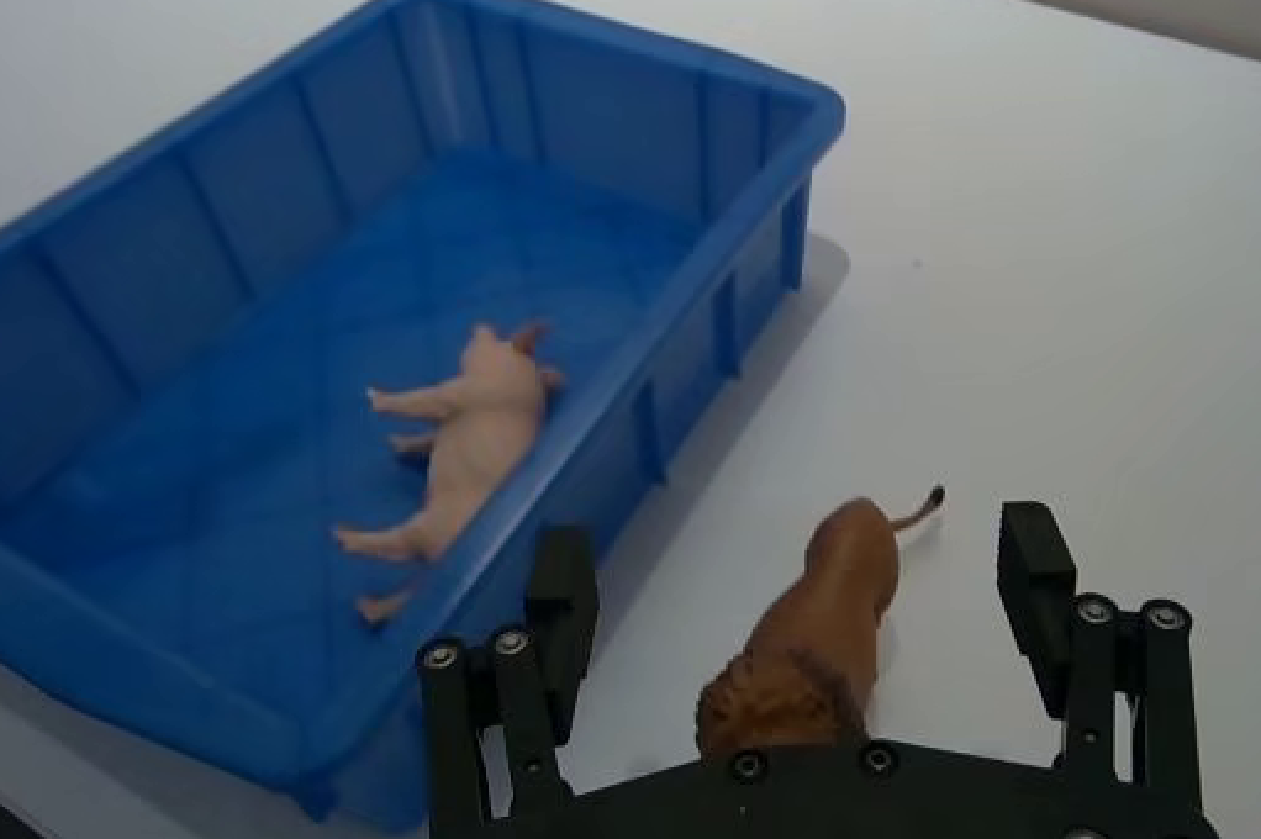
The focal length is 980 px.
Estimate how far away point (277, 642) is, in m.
0.254
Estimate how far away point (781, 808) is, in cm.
10.7
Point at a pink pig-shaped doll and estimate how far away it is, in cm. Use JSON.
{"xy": [465, 445], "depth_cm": 26.5}
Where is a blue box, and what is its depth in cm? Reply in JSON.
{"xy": [798, 122], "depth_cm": 32.2}
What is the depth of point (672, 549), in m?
0.277
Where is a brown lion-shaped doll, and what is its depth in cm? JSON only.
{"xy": [820, 635], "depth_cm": 20.1}
